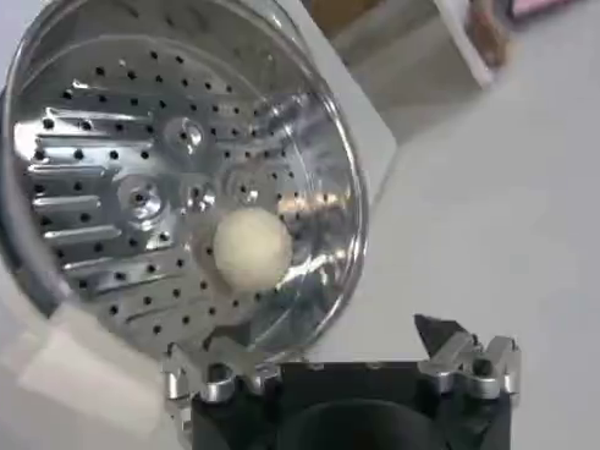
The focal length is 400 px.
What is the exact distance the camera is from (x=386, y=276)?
1.943 ft

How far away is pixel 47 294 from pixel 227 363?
0.181 meters

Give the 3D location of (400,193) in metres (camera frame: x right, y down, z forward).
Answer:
(0.189, -0.058, 0.743)

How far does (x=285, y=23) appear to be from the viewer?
2.306 feet

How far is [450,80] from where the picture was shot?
95.5cm

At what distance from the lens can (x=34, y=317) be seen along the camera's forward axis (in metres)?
0.263

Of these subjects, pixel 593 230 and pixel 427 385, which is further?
pixel 593 230

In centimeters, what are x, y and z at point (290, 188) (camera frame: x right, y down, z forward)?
(-1.0, -3.8, 43.1)

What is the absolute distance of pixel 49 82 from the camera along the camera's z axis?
289mm

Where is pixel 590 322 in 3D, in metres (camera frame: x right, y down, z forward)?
(0.263, 0.087, 0.343)

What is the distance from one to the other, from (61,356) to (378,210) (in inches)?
23.99

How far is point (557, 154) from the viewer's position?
52.6 centimetres

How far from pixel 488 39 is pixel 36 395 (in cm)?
86.4

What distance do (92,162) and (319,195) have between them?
0.703ft

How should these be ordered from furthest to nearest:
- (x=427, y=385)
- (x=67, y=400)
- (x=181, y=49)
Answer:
(x=181, y=49) → (x=67, y=400) → (x=427, y=385)

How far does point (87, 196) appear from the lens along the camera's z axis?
0.959 ft

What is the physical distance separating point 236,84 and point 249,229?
16.6 centimetres

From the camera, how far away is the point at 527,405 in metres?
0.332

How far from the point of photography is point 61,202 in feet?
0.918

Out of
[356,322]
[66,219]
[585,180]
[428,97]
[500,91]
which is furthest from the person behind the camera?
[428,97]

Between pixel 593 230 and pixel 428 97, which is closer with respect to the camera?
pixel 593 230

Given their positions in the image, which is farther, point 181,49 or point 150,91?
point 181,49

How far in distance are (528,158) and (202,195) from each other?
47.3cm
